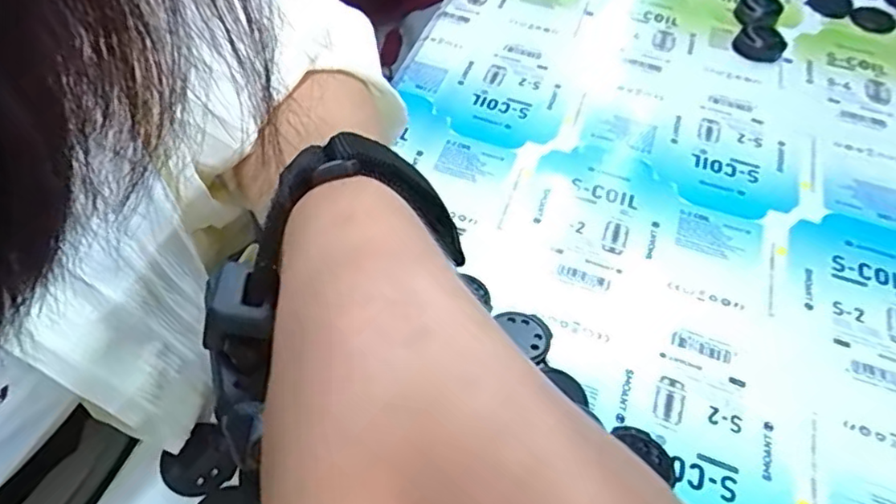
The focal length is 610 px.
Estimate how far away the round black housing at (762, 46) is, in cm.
42.3
